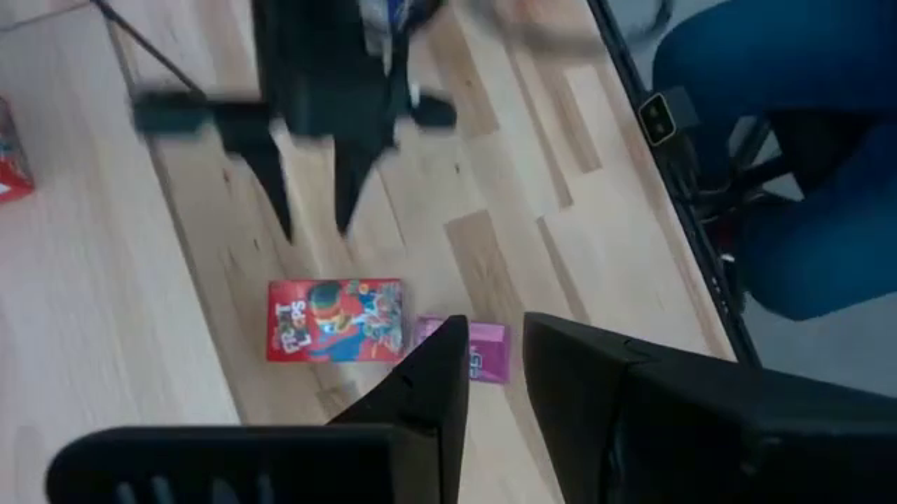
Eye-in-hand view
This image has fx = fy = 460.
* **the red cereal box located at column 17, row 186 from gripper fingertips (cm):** 34.7
